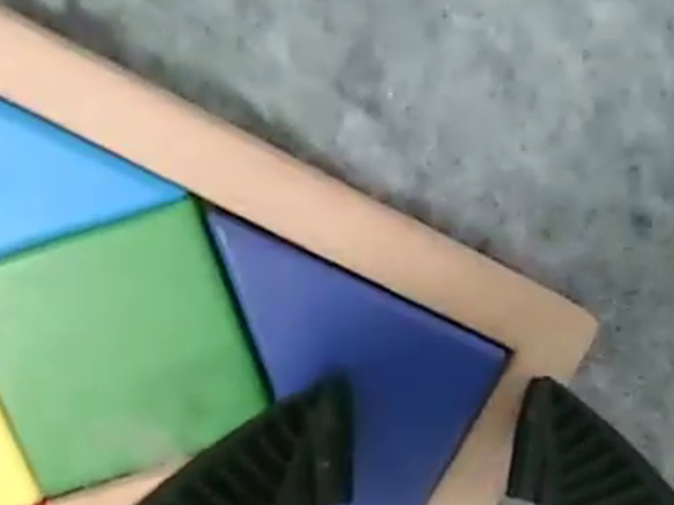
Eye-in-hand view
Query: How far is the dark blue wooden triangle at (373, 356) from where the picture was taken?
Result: It's 12.0 centimeters away.
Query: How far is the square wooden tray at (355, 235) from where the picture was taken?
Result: It's 11.6 centimeters away.
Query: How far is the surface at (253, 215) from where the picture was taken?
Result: It's 11.6 centimeters away.
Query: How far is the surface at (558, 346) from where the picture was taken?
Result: It's 11.9 centimeters away.
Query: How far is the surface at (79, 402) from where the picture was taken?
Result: It's 12.0 centimeters away.
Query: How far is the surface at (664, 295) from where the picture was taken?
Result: It's 12.5 centimeters away.
